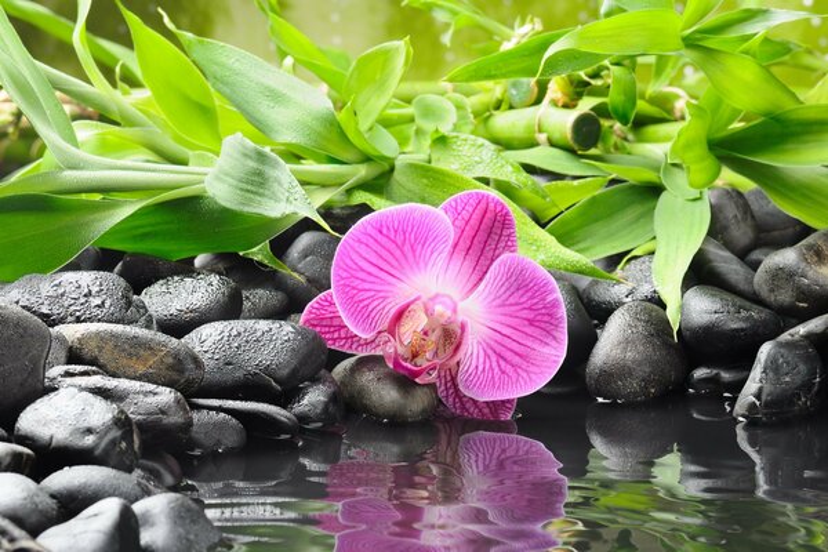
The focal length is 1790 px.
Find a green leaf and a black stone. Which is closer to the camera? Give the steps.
Green leaf: at (454, 184), depth ≈ 72.7 cm
Black stone: at (135, 355), depth ≈ 62.6 cm
Comparison: 62.6 < 72.7
Answer: black stone
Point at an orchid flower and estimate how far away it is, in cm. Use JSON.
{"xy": [447, 302], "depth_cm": 65.9}
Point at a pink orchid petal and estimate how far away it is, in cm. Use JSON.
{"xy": [512, 331], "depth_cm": 66.3}
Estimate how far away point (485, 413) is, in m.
0.677
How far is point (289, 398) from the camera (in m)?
0.661
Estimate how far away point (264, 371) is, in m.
0.647
